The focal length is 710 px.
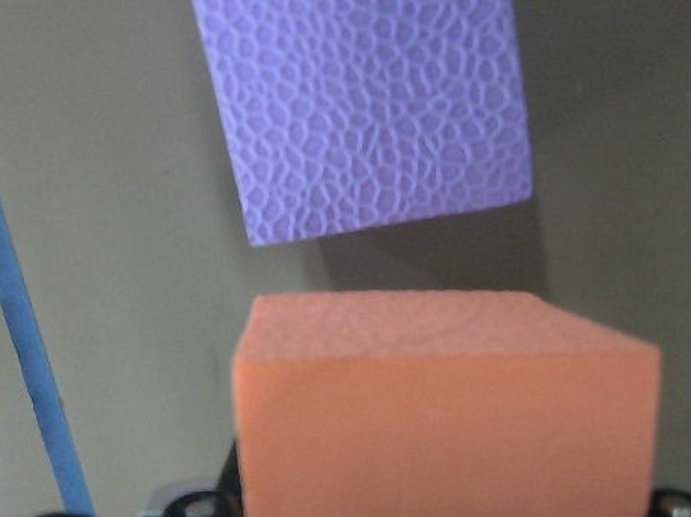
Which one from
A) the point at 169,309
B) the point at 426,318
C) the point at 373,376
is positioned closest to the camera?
the point at 373,376

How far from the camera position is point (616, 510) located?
0.100m

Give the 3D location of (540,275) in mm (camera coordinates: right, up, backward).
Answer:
(57, -5, -206)

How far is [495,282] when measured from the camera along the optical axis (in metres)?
0.208

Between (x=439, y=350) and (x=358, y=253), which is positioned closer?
(x=439, y=350)

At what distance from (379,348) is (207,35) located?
0.073 m

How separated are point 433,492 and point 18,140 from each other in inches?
6.62

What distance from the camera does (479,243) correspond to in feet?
0.674

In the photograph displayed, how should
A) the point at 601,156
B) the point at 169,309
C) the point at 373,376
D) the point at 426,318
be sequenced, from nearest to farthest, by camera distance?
1. the point at 373,376
2. the point at 426,318
3. the point at 601,156
4. the point at 169,309

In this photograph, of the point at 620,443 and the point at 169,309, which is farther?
the point at 169,309

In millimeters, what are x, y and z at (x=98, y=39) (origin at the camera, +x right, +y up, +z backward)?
(-69, 61, -198)

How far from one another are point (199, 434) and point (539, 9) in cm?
16.3

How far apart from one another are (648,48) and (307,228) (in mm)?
112

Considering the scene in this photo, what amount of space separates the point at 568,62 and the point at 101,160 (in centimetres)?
13.5

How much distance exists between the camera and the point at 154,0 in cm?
19.5

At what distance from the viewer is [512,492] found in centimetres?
9.8

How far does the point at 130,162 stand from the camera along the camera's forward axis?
0.677 feet

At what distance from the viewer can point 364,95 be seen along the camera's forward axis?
0.135m

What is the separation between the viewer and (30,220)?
214 mm

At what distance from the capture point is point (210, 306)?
8.51 inches

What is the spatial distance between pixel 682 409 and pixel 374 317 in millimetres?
136

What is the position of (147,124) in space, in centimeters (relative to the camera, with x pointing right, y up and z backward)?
(-5.7, 3.8, -20.3)

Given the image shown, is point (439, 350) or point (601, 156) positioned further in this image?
point (601, 156)
